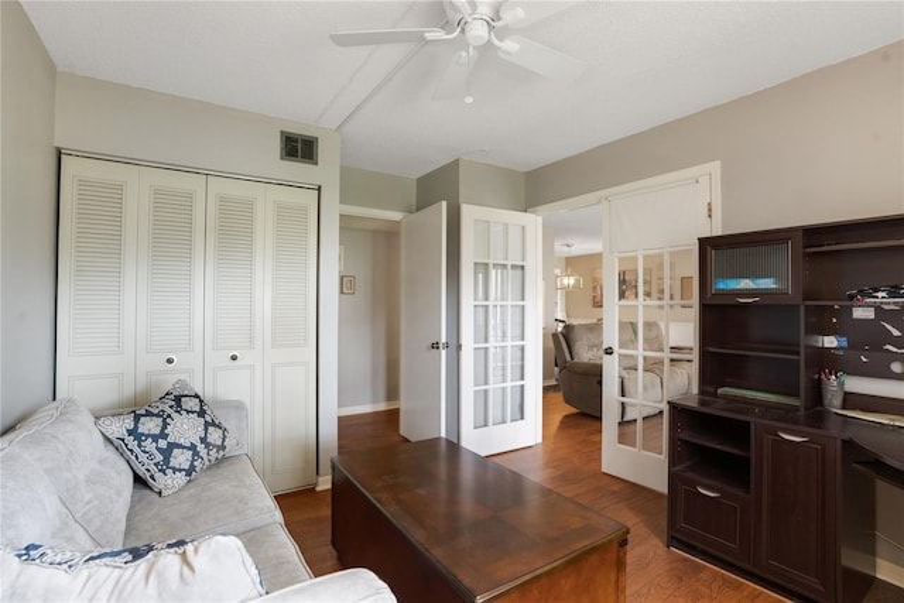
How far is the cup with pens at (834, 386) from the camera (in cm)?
198.4
